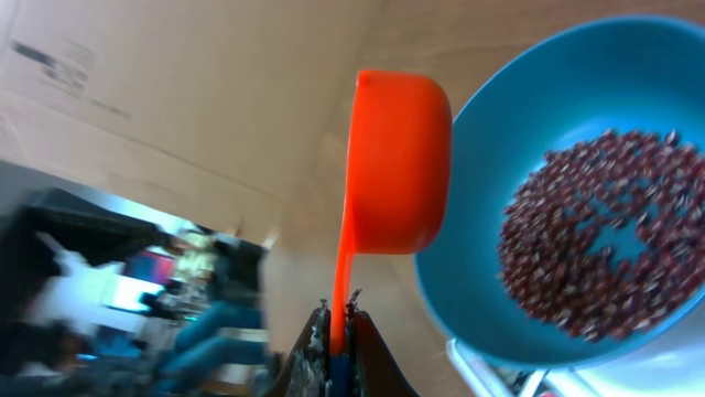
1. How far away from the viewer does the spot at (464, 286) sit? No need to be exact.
Looks like 23 cm.
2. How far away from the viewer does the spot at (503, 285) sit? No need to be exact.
Looks like 23 cm.
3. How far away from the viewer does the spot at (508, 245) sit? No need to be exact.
Looks like 24 cm.
